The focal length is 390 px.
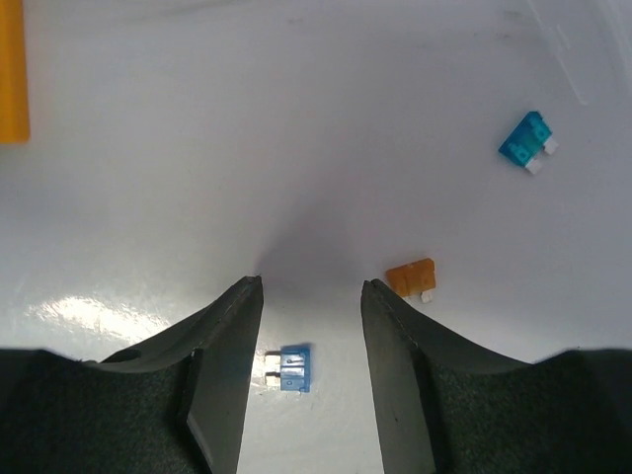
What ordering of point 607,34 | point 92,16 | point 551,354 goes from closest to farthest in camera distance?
point 92,16
point 607,34
point 551,354

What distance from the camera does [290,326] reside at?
0.162 meters

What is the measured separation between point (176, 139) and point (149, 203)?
0.084ft

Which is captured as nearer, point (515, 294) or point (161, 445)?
point (161, 445)

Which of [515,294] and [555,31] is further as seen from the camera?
[515,294]

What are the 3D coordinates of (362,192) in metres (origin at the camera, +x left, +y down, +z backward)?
(-0.017, -0.019, -0.151)

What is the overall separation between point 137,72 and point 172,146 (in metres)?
0.026

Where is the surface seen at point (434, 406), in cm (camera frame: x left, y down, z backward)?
(-1.9, 2.7, -6.2)

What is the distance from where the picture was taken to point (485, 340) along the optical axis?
17.5 centimetres

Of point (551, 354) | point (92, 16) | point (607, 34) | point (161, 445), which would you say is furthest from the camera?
point (551, 354)

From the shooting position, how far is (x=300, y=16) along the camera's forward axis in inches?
5.19

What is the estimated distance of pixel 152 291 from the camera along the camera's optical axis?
5.95 inches

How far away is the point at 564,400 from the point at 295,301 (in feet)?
0.421

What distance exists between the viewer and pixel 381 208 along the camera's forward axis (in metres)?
0.154

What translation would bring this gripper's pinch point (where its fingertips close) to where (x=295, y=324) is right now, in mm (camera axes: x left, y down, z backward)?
(4, 17, -13)

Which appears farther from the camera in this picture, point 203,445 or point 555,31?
point 555,31

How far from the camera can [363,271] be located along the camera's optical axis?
160 millimetres

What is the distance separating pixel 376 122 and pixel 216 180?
6.3 centimetres

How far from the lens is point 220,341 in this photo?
8.8 centimetres

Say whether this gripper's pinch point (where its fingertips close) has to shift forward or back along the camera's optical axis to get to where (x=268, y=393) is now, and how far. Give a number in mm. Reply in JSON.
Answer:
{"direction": "forward", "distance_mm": 20}

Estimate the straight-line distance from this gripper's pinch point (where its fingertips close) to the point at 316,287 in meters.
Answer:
0.011

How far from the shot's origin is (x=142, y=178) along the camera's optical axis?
14.0 cm

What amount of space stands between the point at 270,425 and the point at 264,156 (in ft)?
0.385

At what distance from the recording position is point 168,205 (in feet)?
0.472

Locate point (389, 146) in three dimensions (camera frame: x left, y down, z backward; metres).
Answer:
(-0.027, -0.036, -0.148)

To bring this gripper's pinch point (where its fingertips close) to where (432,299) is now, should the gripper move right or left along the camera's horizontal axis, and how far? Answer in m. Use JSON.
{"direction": "right", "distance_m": 0.054}

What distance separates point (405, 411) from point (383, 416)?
0.094 feet
